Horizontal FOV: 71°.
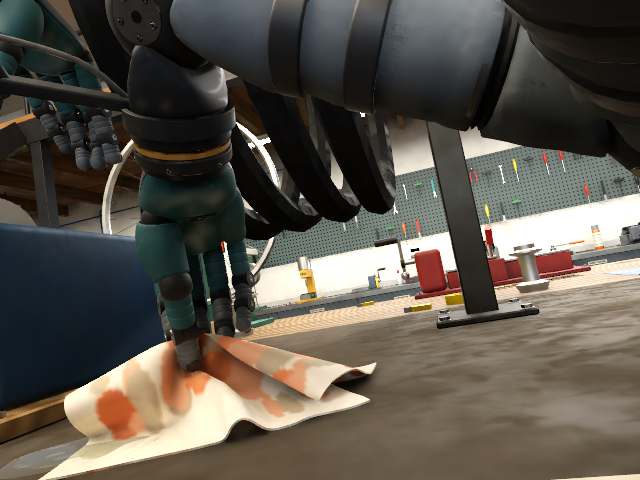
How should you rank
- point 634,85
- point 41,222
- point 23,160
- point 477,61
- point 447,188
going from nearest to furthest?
1. point 634,85
2. point 477,61
3. point 447,188
4. point 41,222
5. point 23,160

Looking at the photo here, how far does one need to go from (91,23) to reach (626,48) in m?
0.458

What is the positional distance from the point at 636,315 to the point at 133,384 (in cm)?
42.6

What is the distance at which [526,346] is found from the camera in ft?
1.183

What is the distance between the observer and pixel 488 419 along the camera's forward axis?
21.0 centimetres

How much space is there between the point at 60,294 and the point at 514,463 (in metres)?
0.457

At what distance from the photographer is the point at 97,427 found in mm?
297

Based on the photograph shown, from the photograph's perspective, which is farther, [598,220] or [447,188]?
[598,220]

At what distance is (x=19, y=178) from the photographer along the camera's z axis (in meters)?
4.318

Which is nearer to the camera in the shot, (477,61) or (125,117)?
(477,61)

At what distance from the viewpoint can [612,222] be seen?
4.040 metres

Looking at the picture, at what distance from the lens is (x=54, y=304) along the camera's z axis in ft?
1.501

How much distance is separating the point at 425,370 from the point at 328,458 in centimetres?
16.1

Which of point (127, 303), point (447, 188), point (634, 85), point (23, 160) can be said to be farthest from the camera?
point (23, 160)

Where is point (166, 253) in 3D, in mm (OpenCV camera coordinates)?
(-100, 9, 294)

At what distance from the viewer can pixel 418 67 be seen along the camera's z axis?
0.198 metres

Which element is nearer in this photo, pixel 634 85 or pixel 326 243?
pixel 634 85

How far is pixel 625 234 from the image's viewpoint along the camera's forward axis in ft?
11.404

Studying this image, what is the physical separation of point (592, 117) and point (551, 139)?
0.69 inches

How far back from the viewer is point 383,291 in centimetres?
380.8

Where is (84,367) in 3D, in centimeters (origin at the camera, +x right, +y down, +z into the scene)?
(-25.0, 13.5, 47.8)

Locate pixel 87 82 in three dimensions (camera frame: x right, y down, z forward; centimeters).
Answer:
(-20.3, -13.7, 39.3)

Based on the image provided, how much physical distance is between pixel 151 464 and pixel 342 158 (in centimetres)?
35.5
